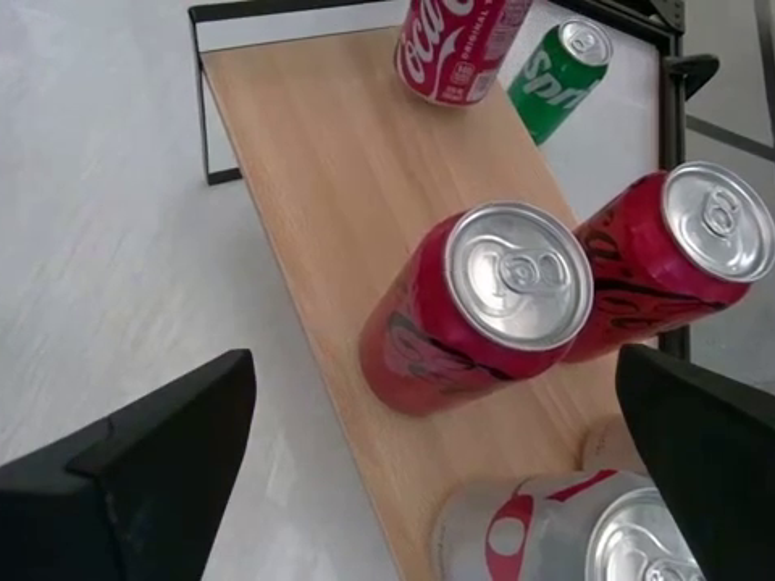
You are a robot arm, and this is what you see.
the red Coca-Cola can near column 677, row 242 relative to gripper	right 10 cm, up 0 cm and forward 10 cm
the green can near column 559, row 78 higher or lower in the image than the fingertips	higher
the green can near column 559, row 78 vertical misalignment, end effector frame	up 7 cm
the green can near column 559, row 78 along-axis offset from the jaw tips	40 cm
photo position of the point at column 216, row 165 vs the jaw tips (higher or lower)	higher
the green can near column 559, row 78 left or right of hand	right
